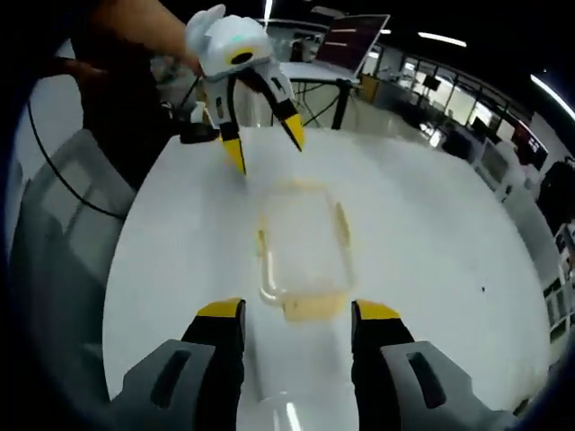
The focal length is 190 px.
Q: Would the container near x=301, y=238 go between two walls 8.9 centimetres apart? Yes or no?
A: no
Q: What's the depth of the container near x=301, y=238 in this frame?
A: About 9.3 inches.
